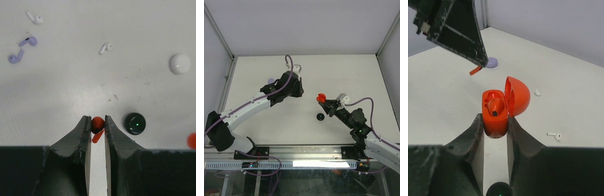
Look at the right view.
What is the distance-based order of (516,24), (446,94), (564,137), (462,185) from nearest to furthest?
1. (462,185)
2. (564,137)
3. (446,94)
4. (516,24)

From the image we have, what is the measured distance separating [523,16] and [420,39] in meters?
0.481

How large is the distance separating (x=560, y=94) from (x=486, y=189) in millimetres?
317

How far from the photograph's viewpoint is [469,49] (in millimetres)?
208

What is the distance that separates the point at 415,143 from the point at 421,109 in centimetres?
10.7

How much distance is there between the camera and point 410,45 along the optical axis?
69.0 cm

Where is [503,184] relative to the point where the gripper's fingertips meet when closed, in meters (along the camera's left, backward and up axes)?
(-0.004, -0.123, -0.130)

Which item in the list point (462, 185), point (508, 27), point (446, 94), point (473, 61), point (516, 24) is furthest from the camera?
point (508, 27)

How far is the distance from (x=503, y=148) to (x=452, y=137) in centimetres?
11.9

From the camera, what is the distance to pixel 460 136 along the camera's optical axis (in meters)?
0.091

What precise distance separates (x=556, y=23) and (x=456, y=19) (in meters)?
0.547

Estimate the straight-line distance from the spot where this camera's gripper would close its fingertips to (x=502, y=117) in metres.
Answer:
0.031

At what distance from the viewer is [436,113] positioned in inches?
15.97

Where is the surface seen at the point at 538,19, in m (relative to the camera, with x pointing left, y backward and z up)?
(-0.137, -0.669, 0.328)

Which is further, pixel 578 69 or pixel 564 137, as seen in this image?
pixel 578 69

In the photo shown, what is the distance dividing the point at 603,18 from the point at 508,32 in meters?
0.441

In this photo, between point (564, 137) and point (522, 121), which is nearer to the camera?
point (564, 137)

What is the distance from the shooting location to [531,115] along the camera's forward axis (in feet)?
1.324

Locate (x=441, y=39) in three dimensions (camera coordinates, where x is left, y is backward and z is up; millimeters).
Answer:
(75, -181, 68)

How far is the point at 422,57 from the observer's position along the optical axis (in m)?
0.626

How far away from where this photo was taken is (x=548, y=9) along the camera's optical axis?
0.620 metres

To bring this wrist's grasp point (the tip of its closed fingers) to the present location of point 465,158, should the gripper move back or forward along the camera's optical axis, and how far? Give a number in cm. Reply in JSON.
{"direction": "back", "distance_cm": 9.4}

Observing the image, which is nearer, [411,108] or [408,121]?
[408,121]

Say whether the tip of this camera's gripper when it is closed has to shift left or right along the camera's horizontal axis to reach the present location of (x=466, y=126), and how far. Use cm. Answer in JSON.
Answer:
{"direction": "left", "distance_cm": 8.7}

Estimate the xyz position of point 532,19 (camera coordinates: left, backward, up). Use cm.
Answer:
(-11.2, -69.0, 33.9)

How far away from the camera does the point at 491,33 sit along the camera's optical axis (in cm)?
79.9

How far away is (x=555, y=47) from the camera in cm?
67.7
